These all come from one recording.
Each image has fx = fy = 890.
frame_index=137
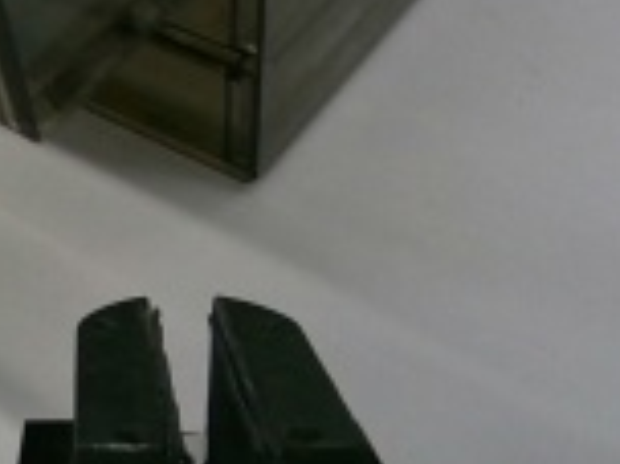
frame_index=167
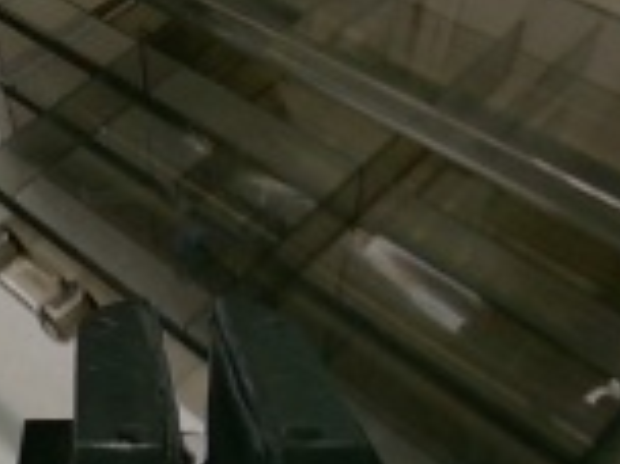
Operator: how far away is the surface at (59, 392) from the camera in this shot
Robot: Approximately 263 mm.
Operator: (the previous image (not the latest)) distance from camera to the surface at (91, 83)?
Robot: Approximately 141 mm.
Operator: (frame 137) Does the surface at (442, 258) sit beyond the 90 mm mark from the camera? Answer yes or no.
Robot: Yes.
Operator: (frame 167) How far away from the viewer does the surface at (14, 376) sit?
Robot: Approximately 265 mm.
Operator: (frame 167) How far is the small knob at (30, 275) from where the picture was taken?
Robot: Approximately 185 mm.
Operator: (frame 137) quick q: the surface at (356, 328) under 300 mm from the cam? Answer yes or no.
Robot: Yes.
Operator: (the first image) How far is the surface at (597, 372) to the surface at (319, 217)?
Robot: Approximately 67 mm.
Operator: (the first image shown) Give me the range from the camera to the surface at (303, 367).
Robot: Approximately 92 mm.
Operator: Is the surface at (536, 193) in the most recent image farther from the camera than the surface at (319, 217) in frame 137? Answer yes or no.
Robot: No.
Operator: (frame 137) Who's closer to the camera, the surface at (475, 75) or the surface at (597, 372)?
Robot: The surface at (597, 372).
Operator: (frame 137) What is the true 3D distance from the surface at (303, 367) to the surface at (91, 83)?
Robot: Approximately 71 mm.
